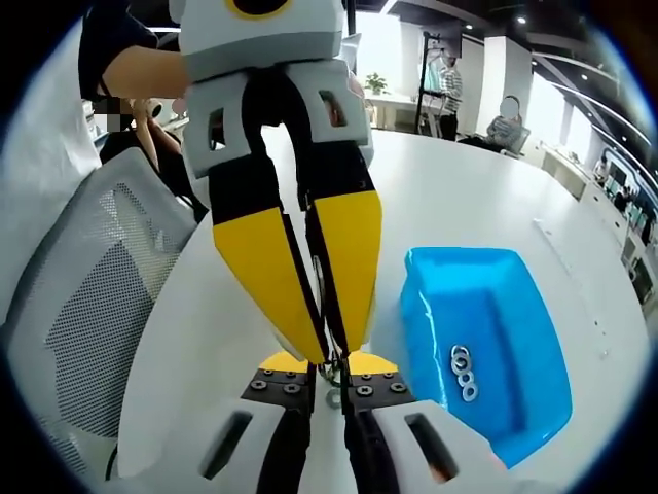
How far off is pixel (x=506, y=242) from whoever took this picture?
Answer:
Pixel (x=506, y=242) sits about 235 millimeters away.
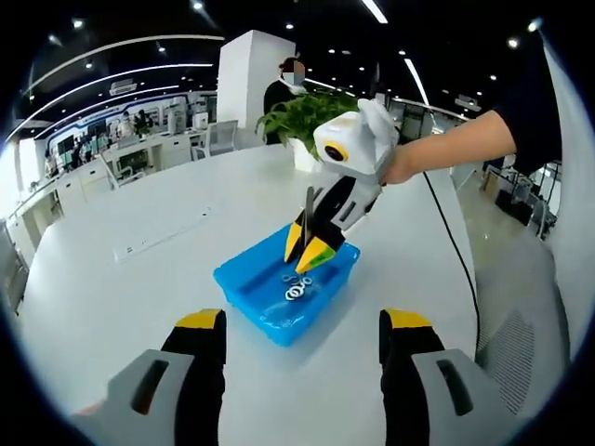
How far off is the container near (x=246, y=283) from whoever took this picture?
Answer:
The container near (x=246, y=283) sits about 265 millimeters away.
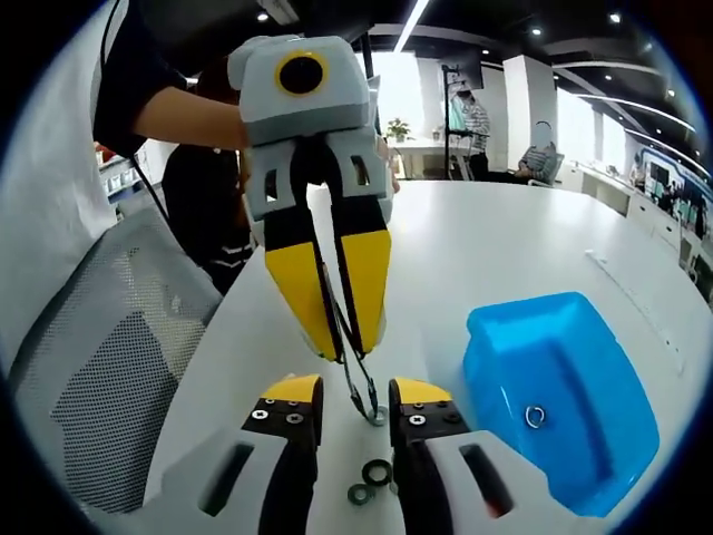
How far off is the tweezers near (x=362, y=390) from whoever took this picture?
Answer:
The tweezers near (x=362, y=390) sits about 157 millimeters away.
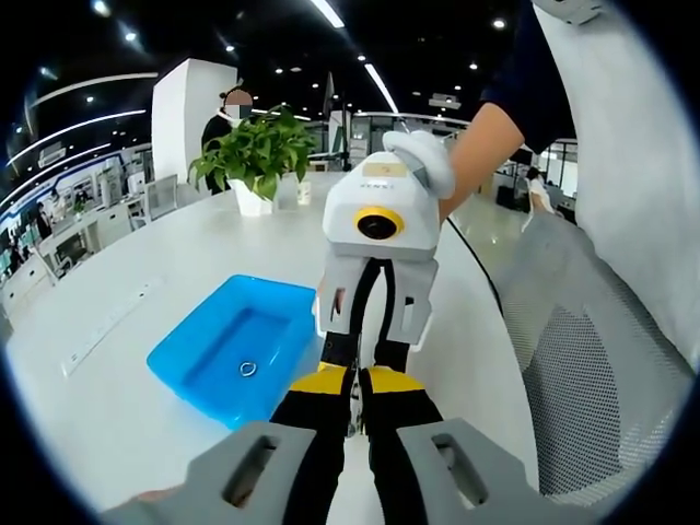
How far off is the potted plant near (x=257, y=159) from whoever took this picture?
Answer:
The potted plant near (x=257, y=159) sits about 536 millimeters away.
